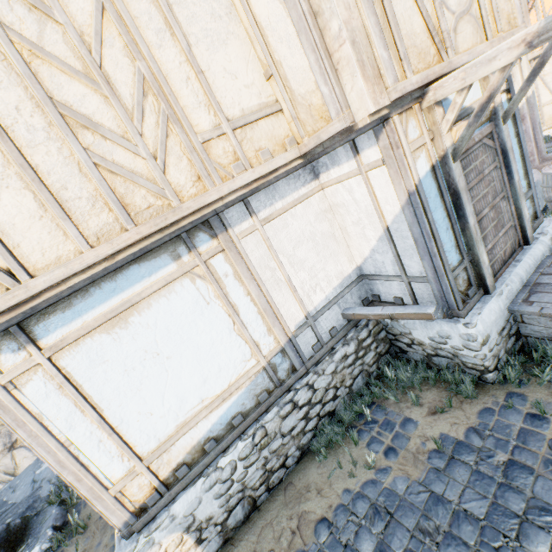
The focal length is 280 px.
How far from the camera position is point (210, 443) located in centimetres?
382

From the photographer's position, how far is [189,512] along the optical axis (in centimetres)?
355

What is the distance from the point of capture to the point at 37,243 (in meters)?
2.46

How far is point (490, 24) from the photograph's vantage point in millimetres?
3734

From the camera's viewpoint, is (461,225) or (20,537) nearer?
(461,225)

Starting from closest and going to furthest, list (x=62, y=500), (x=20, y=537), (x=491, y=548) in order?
(x=491, y=548)
(x=20, y=537)
(x=62, y=500)

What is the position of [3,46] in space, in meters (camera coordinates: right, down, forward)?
(-2.27, -1.91, 2.30)

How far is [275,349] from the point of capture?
169 inches

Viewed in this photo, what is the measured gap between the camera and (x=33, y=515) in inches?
239

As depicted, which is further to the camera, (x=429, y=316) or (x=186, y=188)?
(x=429, y=316)

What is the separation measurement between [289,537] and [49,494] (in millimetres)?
5946

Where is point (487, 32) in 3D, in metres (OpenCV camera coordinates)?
(2.79, -3.22, 3.64)

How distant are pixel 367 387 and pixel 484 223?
3.21 metres

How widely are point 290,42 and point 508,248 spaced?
4.41 meters

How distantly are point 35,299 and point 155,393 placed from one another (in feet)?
5.76

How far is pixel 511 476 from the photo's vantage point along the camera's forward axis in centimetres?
299

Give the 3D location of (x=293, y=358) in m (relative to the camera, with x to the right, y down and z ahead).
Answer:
(0.28, 1.32, 4.44)

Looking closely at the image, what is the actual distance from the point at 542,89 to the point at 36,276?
1771 centimetres

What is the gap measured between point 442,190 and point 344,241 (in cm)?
169

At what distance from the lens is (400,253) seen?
4141mm

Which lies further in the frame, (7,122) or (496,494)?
(496,494)

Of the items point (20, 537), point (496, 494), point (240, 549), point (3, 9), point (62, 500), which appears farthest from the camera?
point (62, 500)

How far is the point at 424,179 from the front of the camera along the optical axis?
348 centimetres
